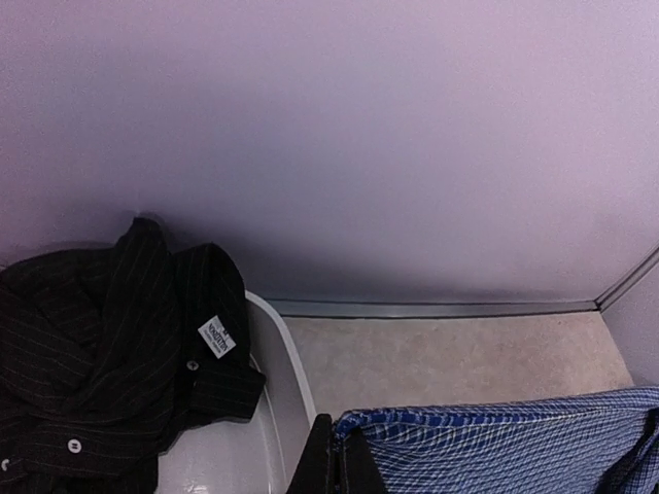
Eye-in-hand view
deeper of the black shirt at pixel column 94, row 341 and the surface at column 320, row 360:
The surface at column 320, row 360
closest between the white bin at pixel column 279, row 350 and the surface at column 437, row 26:
The surface at column 437, row 26
distance from camera to the surface at column 273, row 56:
22.8 cm
point-to-point distance the black shirt at pixel column 94, row 341–the surface at column 320, row 360:
23.7 cm
the surface at column 50, row 207 camera distance:
27.3 cm
the surface at column 597, row 66 range from camera:
25.8 cm
the surface at column 340, row 169 observed depth:
31.1 cm
spatial distance the surface at column 50, row 207 to the white bin at pixel column 279, row 350:
25.7 cm
